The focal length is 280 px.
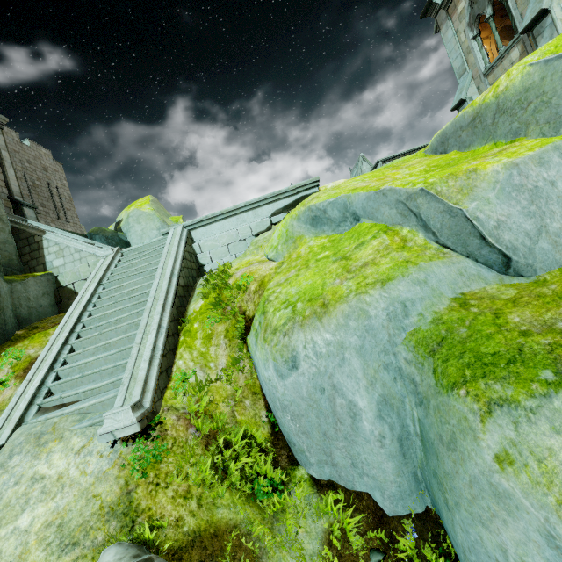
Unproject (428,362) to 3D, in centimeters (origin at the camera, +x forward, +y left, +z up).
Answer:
(351, -184, -101)

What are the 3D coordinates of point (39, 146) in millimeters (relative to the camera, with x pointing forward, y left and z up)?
(25828, 22156, 12389)

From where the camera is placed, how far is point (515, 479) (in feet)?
7.82

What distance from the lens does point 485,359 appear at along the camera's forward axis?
3051mm

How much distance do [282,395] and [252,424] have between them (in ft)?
4.16

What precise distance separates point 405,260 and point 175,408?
4.79 m

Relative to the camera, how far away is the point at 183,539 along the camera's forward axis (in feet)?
11.9

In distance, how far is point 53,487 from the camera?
4129 mm

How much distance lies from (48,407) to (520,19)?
18.2 metres

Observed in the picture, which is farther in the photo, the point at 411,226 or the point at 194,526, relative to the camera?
the point at 411,226

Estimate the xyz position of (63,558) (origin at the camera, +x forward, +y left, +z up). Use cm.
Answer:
(340, 263, -337)

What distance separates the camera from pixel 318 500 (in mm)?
4039

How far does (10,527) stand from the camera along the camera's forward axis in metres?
3.72

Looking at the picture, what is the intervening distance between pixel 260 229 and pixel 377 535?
838 centimetres

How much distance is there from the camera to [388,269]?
4402mm

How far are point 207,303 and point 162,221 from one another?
13.6 meters

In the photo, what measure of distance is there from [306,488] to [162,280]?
234 inches

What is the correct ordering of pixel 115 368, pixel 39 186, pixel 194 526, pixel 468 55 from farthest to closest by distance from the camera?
1. pixel 39 186
2. pixel 468 55
3. pixel 115 368
4. pixel 194 526

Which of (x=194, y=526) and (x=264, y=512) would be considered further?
(x=264, y=512)

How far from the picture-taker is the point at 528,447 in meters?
2.46

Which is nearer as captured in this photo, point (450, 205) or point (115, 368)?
point (450, 205)

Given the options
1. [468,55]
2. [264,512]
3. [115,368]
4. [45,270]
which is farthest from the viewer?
[468,55]

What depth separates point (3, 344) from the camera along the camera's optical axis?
23.6 ft
